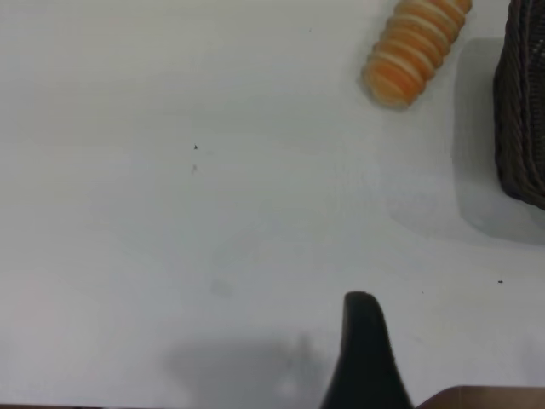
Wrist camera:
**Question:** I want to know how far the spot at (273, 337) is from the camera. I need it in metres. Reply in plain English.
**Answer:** I'd estimate 0.448 meters.

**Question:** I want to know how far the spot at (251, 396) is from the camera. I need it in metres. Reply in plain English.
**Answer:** I'd estimate 0.437 meters.

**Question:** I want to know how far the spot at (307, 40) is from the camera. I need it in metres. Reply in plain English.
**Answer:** I'd estimate 0.514 meters.

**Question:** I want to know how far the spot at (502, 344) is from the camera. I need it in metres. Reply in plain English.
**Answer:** I'd estimate 0.448 meters.

